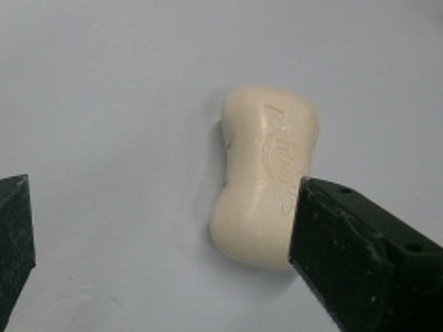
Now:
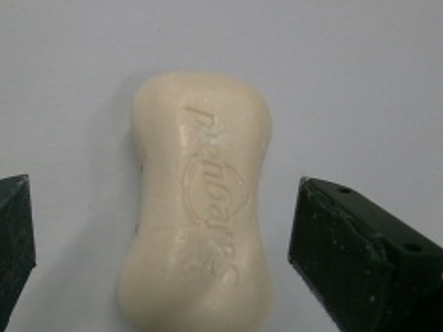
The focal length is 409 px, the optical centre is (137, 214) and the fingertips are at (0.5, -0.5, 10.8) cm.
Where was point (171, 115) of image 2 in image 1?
[255, 108]
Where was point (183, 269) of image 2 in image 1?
[262, 205]
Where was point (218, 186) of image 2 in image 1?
[286, 156]
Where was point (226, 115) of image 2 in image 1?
[291, 112]
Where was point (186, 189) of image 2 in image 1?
[265, 155]
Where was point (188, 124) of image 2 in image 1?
[267, 115]
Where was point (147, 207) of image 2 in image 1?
[234, 168]
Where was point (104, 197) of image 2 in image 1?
[196, 167]
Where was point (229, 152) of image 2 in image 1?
[294, 136]
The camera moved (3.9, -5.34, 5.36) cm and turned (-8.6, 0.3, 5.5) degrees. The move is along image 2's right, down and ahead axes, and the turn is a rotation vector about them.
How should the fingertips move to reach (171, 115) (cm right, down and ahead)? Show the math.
In image 1: (255, 108)
Lens distortion: small
Without the rotation = (255, 108) rotated by (8.6, -0.3, -5.5) degrees = (245, 28)
Disparity in y = 28 - 115 = -87 px
Pixels from centre = 28 - 214 = -186 px
Depth = (focal length · move down - pixels from centre · move ahead) / disparity = (409 · (-5.34) - (-186) · 5.36) / (-87) = (-2184.06 - (-996.96)) / (-87) = -1187.1 / (-87) = 13.6 cm
Right of the camera = (x - centre x) · depth / focal length = (171 - 137) · 13.6 / 409 = 1.1 cm
Down from the camera = (y - centre y) · depth / focal length = (115 - 214) · 13.6 / 409 = -3.3 cm
Offset = (right, down, depth) - fingertips = (1.1, -3.3, 13.6) - (0.5, -0.5, 10.8) = (0.6, -2.8, 2.8) cm
Between the fingers? no
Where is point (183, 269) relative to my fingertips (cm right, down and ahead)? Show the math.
In image 1: (262, 205)
Lens distortion: small
Without the rotation = (262, 205) rotated by (8.6, -0.3, -5.5) degrees = (257, 131)
Disparity in y = 131 - 269 = -138 px
Pixels from centre = 131 - 214 = -83 px
Depth = (focal length · move down - pixels from centre · move ahead) / disparity = (409 · (-5.34) - (-83) · 5.36) / (-138) = (-2184.06 - (-444.88)) / (-138) = -1739.18 / (-138) = 12.6 cm
Right of the camera = (x - centre x) · depth / focal length = (183 - 137) · 12.6 / 409 = 1.4 cm
Down from the camera = (y - centre y) · depth / focal length = (269 - 214) · 12.6 / 409 = 1.7 cm
Offset = (right, down, depth) - fingertips = (1.4, 1.7, 12.6) - (0.5, -0.5, 10.8) = (0.9, 2.2, 1.8) cm
Between the fingers? no
